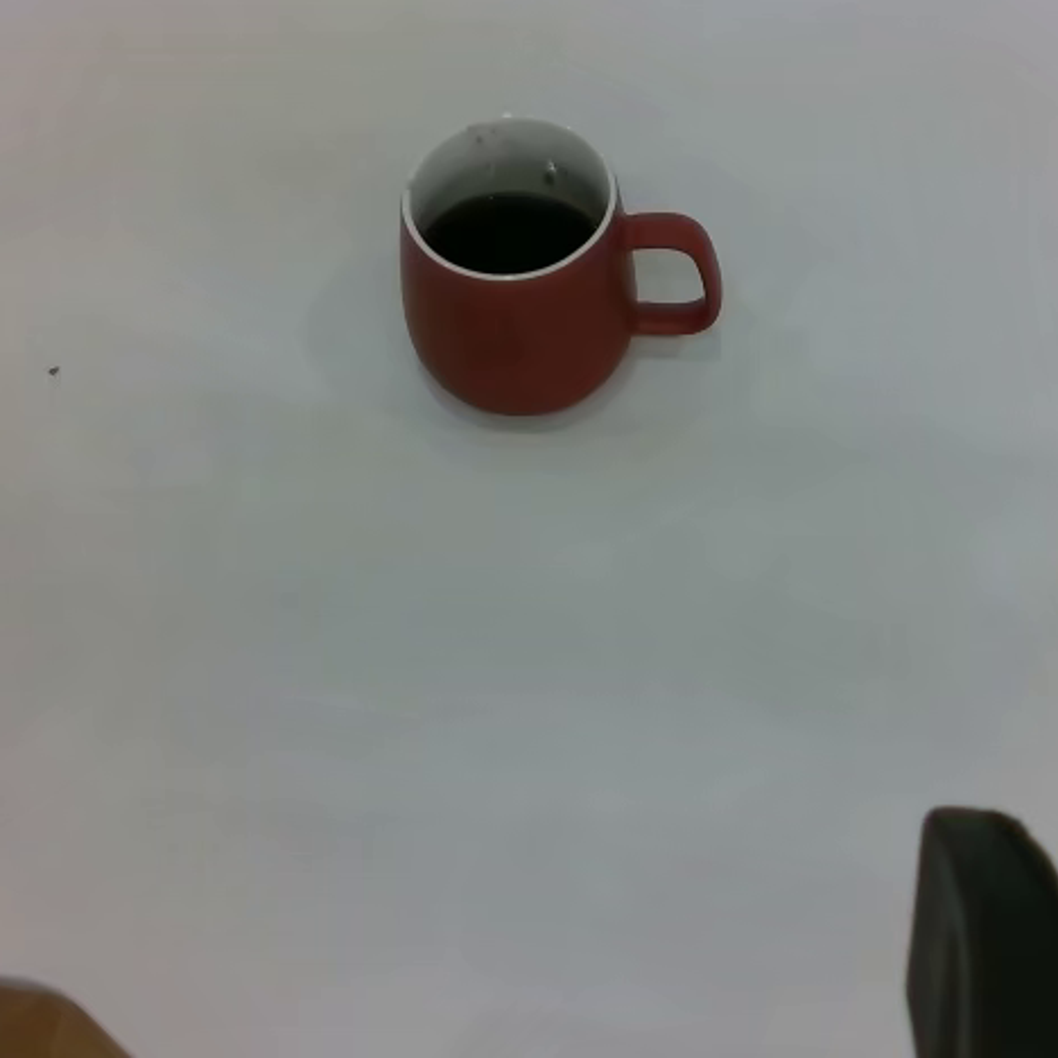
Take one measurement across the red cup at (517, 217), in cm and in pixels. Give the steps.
Real size ≈ 11.2 cm
Opposite edges: (467, 130), (610, 377)
Apparent size = √((610 − 467)² + (377 − 130)²) = 285 px
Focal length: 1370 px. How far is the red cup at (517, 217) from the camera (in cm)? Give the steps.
Distance = focal length × real size / apparent size = 1370 × 11.2 / 285 = 53.8 cm
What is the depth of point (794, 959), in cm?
46.0
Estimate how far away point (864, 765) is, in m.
0.494
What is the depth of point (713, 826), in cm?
48.3
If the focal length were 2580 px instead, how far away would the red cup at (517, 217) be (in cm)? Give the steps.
Distance = focal length × real size / apparent size = 2580 × 11.2 / 285 = 101.4 cm
